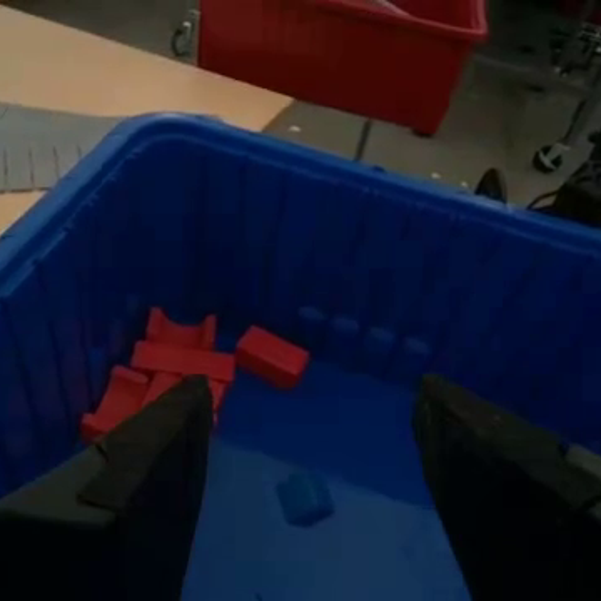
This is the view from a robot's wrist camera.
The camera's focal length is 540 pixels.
With scissors working down from the picture's top, which of the red block at pixel (271, 358) or the dim bluish block at pixel (304, 494) do they reach first?
(A) the dim bluish block
(B) the red block
Answer: (B)
Scanning this photo from bottom to top, which of the dim bluish block at pixel (304, 494) or the red block at pixel (271, 358) do you reach last?
(A) the red block
(B) the dim bluish block
Answer: (A)
